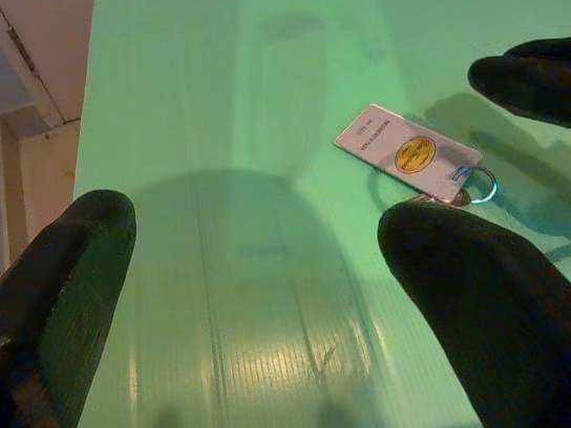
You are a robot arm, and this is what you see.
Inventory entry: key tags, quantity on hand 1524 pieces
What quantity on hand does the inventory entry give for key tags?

The entry gives 1524 pieces on hand.

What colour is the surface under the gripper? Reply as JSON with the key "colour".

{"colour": "green"}

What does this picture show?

A pale key tag with a metal ring lies on a shiny green surface, with dark gripper fingers reaching in from the edges.

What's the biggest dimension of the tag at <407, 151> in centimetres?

8

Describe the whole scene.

Dark, rounded gripper fingers reach in from the left and right over a glossy green surface that shows shadows and reflections. On the right side lies a pale rectangular tag with a round yellow emblem and a metal ring attached. At the upper left, past the edge of the surface, part of a floor and a pale panel can be seen.

